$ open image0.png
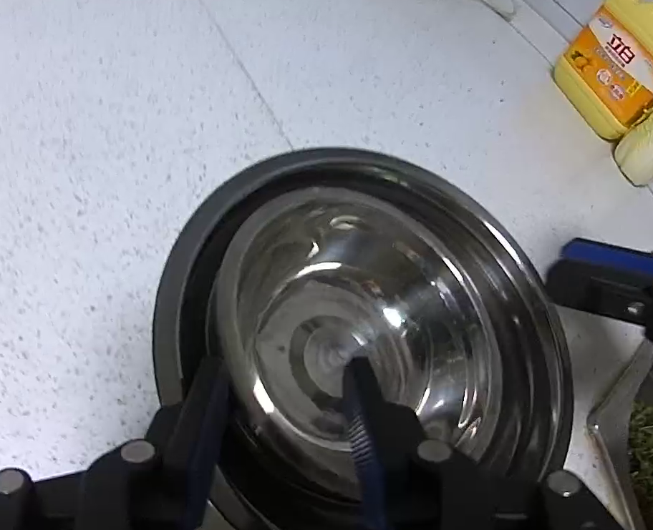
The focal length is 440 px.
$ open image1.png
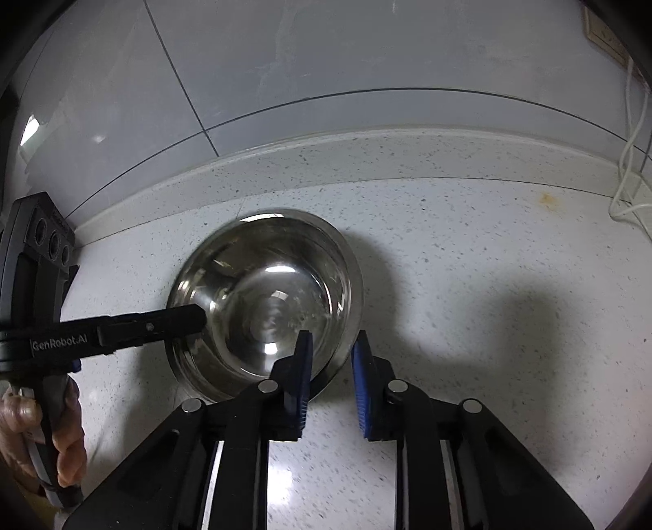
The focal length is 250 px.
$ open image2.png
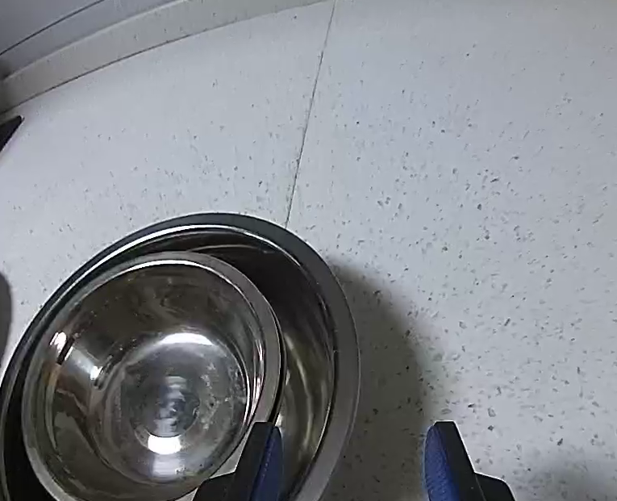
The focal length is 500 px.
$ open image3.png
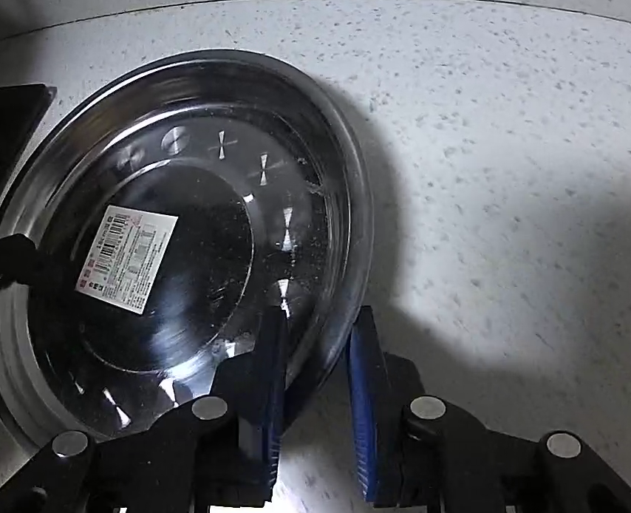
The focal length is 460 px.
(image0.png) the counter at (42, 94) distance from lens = 20.5 cm.
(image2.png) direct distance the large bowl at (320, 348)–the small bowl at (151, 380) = 10.1 cm.
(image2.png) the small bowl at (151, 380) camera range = 23.4 cm.
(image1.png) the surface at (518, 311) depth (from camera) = 13.5 cm.
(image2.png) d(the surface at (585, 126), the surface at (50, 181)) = 44.7 cm.
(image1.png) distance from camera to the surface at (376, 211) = 21.7 cm.
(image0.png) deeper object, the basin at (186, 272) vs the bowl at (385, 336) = The bowl.
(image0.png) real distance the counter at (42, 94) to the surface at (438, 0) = 53.3 cm.
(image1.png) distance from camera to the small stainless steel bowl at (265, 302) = 16.7 cm.
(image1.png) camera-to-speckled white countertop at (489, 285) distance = 15.2 cm.
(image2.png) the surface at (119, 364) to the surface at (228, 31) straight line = 42.7 cm.
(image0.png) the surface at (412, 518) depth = 6.9 cm.
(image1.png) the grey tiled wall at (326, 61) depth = 16.8 cm.
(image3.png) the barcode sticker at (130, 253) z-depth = 16.4 cm.
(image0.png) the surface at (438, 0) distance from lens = 52.4 cm.
